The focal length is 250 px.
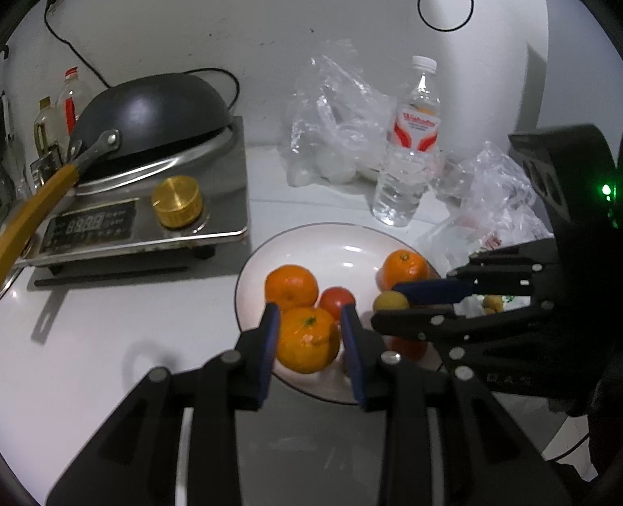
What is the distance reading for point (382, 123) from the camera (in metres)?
0.28

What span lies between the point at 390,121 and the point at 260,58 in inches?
14.74

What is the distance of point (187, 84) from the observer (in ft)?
0.87

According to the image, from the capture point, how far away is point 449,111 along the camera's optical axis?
56.5cm

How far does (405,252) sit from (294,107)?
0.958 feet

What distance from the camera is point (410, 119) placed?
0.753 ft

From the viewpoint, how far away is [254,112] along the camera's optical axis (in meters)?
0.49

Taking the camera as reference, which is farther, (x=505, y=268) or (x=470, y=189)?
(x=470, y=189)

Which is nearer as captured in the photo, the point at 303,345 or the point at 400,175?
the point at 303,345

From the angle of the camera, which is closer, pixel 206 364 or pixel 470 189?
pixel 206 364

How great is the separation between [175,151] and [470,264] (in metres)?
0.31

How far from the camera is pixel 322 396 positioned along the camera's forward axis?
0.12 meters

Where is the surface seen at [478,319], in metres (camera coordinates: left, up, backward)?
(-0.082, -0.033, -0.097)

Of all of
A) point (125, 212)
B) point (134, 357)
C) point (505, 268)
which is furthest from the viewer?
point (125, 212)

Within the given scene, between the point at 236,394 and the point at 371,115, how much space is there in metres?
0.33

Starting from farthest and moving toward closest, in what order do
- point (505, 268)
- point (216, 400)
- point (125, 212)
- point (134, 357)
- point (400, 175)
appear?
point (400, 175)
point (125, 212)
point (134, 357)
point (505, 268)
point (216, 400)

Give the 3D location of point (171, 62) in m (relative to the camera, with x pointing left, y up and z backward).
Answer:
(0.311, 0.425, -0.352)

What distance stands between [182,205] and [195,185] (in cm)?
1.9

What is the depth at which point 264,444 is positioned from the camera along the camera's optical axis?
0.389 feet

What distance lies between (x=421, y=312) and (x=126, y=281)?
10.44 inches

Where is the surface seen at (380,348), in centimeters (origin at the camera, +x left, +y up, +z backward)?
(-2.6, -3.6, -8.6)

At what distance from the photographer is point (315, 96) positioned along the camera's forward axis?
12.14 inches

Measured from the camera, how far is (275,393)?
14.7 centimetres
